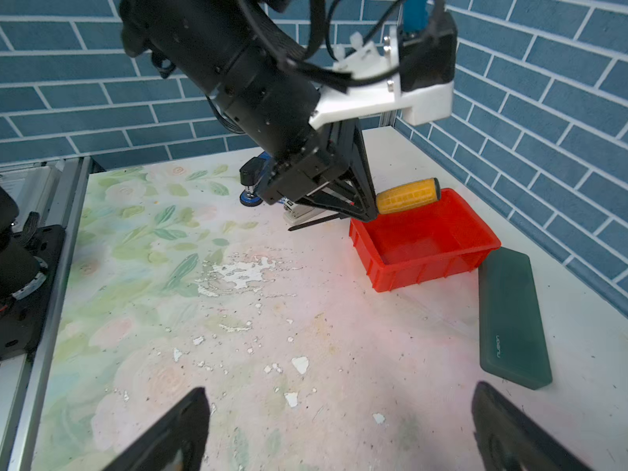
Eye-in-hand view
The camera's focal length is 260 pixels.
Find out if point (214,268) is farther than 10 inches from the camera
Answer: Yes.
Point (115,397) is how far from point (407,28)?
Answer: 15.8 inches.
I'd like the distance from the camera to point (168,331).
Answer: 13.2 inches.
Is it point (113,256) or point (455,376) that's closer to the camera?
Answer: Point (455,376).
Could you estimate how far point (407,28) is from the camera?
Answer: 6.4 inches.
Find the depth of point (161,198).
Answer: 20.1 inches.
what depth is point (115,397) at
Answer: 11.3 inches.
